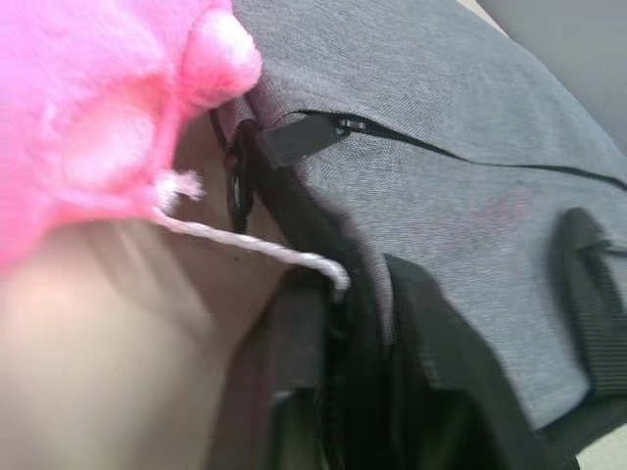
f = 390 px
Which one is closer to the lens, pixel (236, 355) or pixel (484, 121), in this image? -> pixel (236, 355)
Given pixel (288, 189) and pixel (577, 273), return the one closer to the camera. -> pixel (288, 189)
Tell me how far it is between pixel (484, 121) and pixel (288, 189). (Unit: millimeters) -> around 117mm
